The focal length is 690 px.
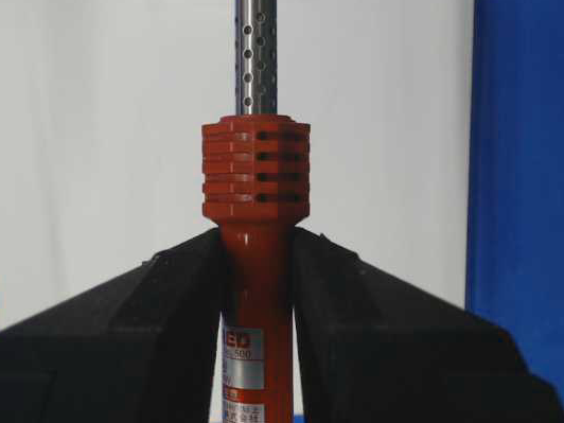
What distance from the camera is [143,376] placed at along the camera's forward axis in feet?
0.239

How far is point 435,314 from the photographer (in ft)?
0.295

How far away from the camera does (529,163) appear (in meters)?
0.336

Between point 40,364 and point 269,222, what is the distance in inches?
3.09

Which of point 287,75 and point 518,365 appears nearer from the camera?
point 518,365

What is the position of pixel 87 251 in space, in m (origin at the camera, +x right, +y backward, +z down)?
(-0.090, -0.317, 0.019)

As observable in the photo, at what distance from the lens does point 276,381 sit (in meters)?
0.151

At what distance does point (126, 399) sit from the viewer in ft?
0.230

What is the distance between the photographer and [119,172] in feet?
1.018

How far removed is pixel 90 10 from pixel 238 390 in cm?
20.0

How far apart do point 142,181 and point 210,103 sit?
4.7 cm

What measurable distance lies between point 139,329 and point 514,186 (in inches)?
11.32

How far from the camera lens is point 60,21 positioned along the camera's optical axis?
0.291 m

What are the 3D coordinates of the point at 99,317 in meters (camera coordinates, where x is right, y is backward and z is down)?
(-0.023, -0.087, 0.013)

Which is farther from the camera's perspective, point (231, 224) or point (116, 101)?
point (116, 101)

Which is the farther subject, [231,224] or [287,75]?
[287,75]

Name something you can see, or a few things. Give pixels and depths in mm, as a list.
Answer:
- soldering iron [258,218]: 146 mm

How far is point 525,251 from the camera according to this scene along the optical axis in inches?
13.52
